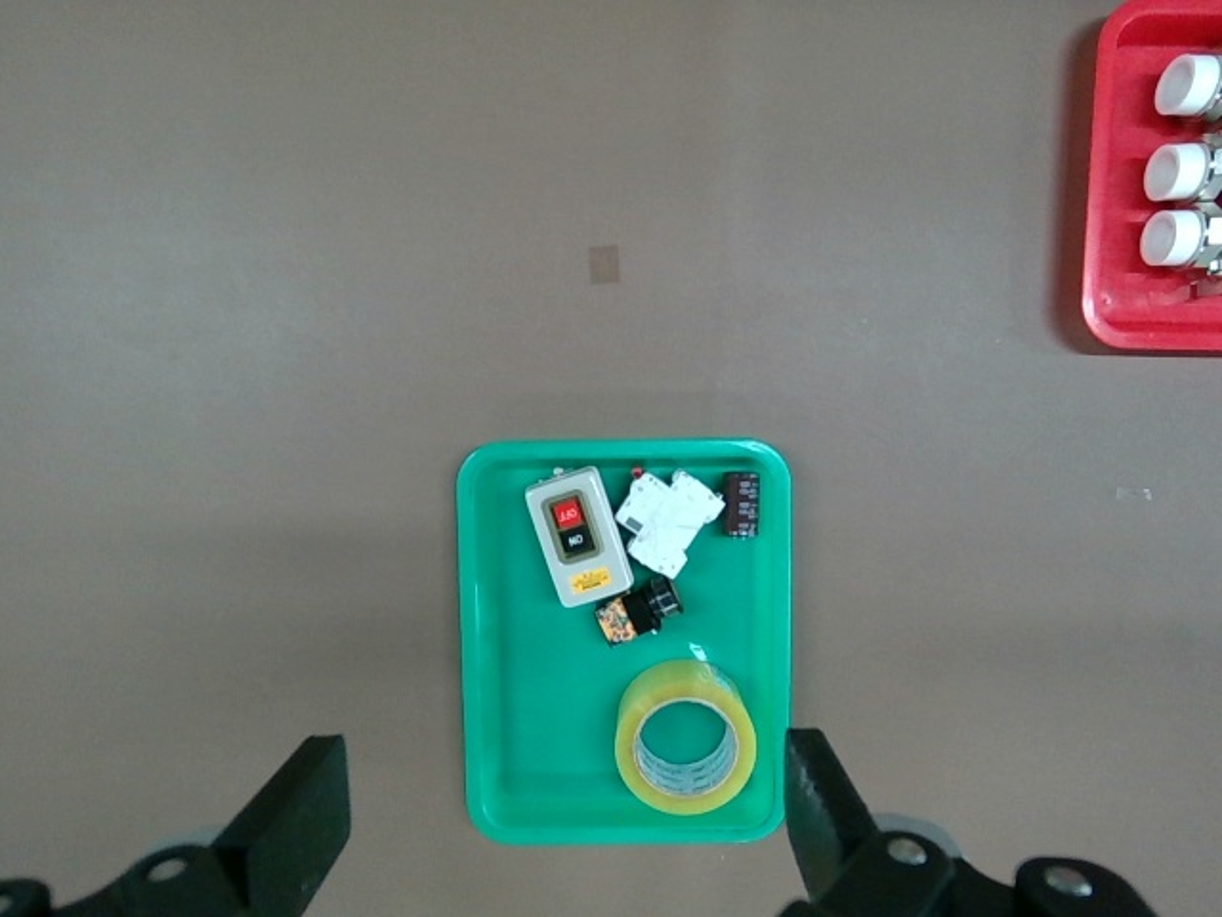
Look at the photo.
Prompt: Which would need a smaller patch of clear table to be put down, the green plastic tray at (545, 682) or the tape?
Response: The tape.

Prompt: Standing equally far from each, which of the tape or the green plastic tray at (545, 682) would call for the shorter focal length to fill the shot?
Response: The green plastic tray.

Prompt: To look directly at the shallow red plastic tray at (1138, 306), should a person facing the camera head-on turn left or right?
Response: Left.

